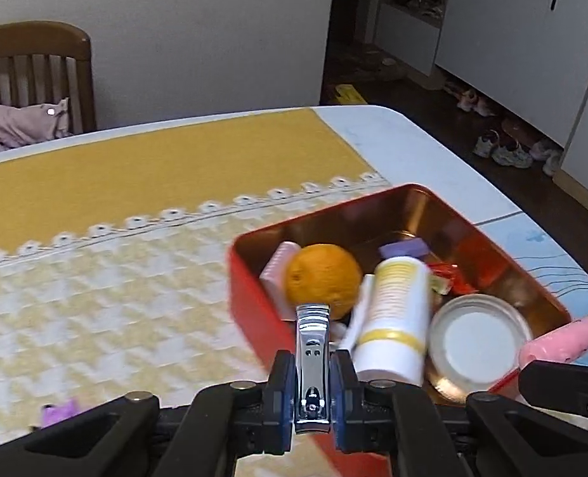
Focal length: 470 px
Input: depth from camera for the round white lid at (481, 343)
Output: 30.4 cm
Input: the depth at the yellow-and-white houndstooth cloth at (30, 308)?
Output: 33.6 cm
Input: With the spot at (580, 102) as zero, what's the depth of the spot at (448, 111)?
Output: 72.9 cm
Input: For this image, determine the depth of the spot at (552, 126).
Output: 193.7 cm
Input: Depth estimate for the shiny metal nail clipper at (313, 365), please.
Output: 12.9 cm
